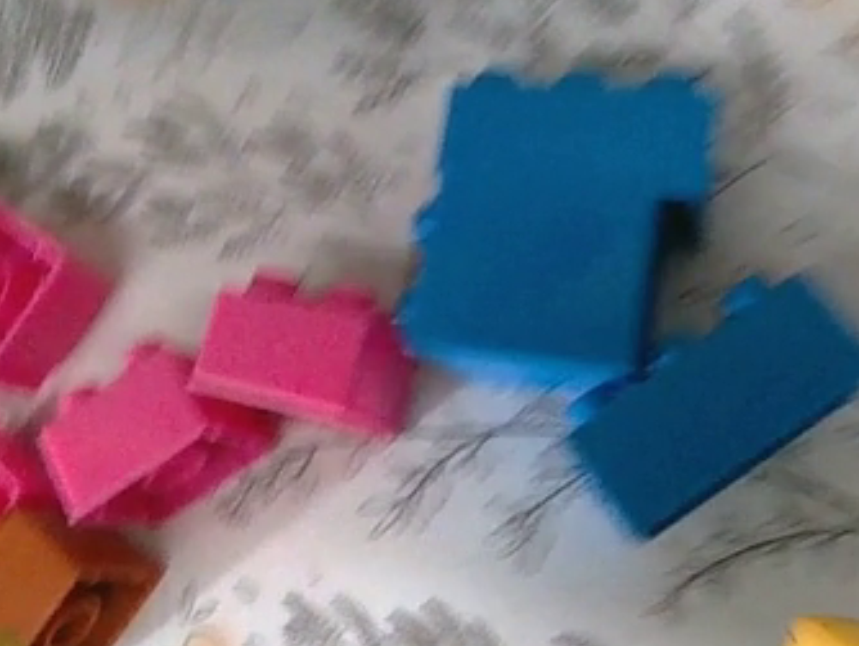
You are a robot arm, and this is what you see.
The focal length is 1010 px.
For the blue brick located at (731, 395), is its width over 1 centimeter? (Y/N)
Y
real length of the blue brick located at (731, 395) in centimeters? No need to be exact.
5
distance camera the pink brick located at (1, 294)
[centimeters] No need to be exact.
22
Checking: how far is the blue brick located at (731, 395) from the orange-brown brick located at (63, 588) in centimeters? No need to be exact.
12
